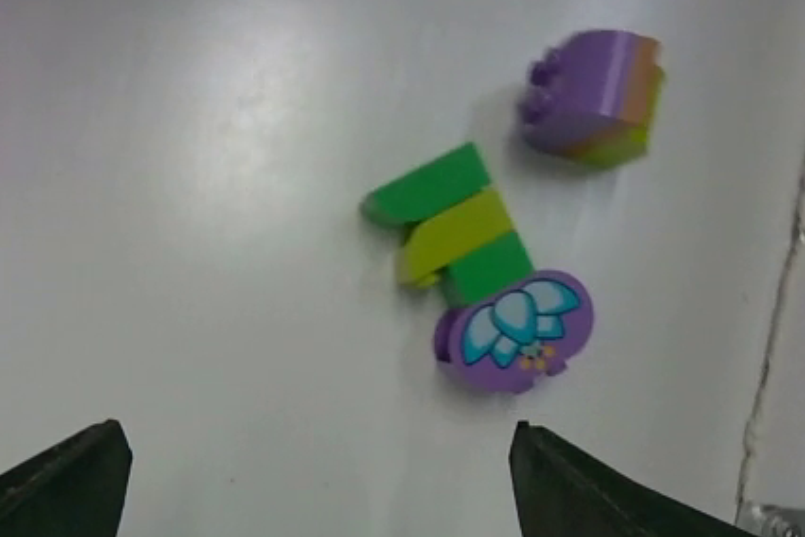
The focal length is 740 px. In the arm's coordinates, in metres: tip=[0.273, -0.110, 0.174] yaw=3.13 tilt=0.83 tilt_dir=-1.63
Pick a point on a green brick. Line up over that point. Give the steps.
Green brick: pixel (450, 178)
Where the gripper would land: (313, 380)
Offset right in the picture ≈ 0.055 m
Offset up in the picture ≈ 0.082 m
Picture right, in the arm's axes = (cos(yaw), sin(yaw)) = (cos(3.13), sin(3.13)) = (-1.000, 0.012)
Picture up, in the arm's axes = (-sin(yaw), cos(yaw)) = (-0.012, -1.000)
Move = offset right * picture right + offset up * picture up = 0.055 * (-1.000, 0.012) + 0.082 * (-0.012, -1.000) = (-0.056, -0.081) m
Goal = tip + move = (0.273, -0.110) + (-0.056, -0.081) = (0.217, -0.191) m
Length of the move = sqrt((-0.056)^2 + (-0.081)^2) = 0.098 m
Lined up already (within 0.02 m)? 0.098 >= 0.02, so no
